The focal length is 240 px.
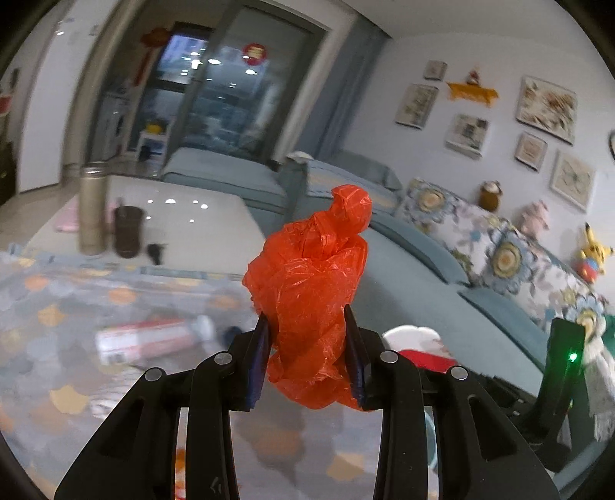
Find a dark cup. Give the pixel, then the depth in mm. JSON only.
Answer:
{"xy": [128, 230], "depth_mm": 362}

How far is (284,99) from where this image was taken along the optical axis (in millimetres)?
2041

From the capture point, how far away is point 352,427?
10.41 inches

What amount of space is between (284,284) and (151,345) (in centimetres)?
24.2

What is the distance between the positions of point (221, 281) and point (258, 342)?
40.3cm

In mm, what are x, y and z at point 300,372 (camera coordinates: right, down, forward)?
(-3, 51, 94)

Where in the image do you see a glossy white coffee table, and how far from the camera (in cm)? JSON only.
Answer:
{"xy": [184, 223], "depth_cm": 61.8}

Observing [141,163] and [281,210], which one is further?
[141,163]

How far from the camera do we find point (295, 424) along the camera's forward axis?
248 millimetres

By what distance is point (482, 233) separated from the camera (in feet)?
3.047

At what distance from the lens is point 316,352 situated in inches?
3.67

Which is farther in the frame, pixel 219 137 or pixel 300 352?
pixel 219 137

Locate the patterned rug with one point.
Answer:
[57,307]

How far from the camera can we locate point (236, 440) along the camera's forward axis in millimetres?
199

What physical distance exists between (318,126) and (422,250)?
1745 millimetres

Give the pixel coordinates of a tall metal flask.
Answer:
(92, 207)

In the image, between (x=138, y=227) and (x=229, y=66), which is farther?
(x=229, y=66)

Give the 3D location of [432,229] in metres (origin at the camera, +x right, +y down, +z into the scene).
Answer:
(0.655, -0.137, 1.117)

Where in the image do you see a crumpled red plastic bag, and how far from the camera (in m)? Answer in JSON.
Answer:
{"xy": [313, 284], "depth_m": 0.097}

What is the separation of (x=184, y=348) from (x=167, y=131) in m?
3.250

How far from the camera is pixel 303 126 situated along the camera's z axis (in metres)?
2.067

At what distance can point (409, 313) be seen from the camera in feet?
2.020
